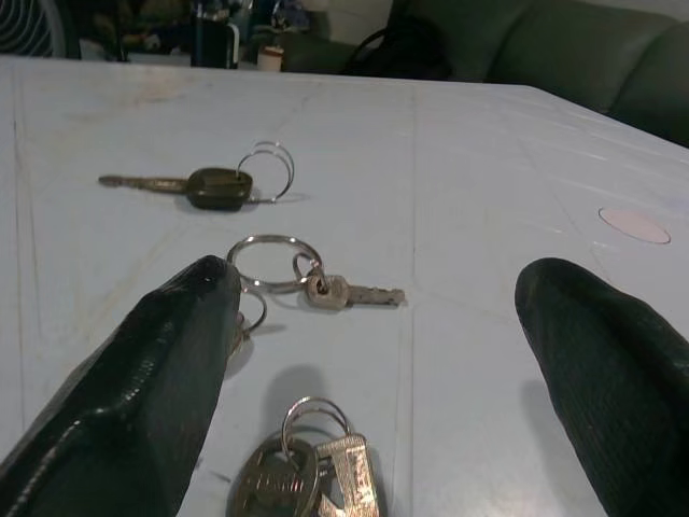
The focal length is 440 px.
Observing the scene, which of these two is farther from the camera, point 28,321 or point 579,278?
point 28,321

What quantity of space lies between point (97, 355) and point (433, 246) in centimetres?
19.5

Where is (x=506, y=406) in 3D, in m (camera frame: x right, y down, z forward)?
(0.058, 0.054, 0.155)

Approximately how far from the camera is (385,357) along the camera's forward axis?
0.535ft

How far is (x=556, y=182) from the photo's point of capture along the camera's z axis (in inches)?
14.78

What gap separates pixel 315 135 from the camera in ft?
1.17

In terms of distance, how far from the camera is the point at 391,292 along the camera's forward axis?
7.55 inches

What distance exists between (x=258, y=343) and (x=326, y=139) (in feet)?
0.76

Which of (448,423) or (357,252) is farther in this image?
(357,252)

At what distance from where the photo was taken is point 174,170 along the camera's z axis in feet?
0.84

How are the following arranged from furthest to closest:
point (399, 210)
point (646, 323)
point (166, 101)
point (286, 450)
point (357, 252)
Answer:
point (166, 101) → point (399, 210) → point (357, 252) → point (286, 450) → point (646, 323)

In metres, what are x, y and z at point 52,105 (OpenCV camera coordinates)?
(-0.204, -0.104, 0.307)

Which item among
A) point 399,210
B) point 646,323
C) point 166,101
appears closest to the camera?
point 646,323

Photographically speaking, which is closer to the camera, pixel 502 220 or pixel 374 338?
pixel 374 338

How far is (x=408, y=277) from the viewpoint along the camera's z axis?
20.8 cm

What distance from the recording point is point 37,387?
128mm

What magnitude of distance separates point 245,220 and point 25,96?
218mm

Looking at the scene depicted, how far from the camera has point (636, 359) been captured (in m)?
0.07

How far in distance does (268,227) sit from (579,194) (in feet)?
0.91

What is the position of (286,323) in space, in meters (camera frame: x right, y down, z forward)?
(-0.022, 0.027, 0.167)

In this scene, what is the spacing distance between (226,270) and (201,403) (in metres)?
0.03

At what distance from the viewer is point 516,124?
532mm

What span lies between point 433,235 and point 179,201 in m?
0.14
